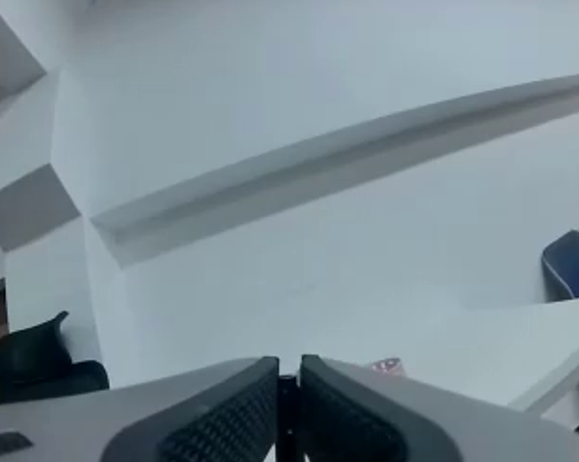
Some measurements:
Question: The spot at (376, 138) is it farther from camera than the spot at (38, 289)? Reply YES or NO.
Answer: YES

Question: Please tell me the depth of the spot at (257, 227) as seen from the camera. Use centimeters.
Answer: 102.4

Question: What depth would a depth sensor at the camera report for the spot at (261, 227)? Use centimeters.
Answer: 102.4

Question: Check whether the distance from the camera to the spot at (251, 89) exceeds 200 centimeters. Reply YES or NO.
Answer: NO

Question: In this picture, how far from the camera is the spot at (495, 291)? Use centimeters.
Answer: 91.1

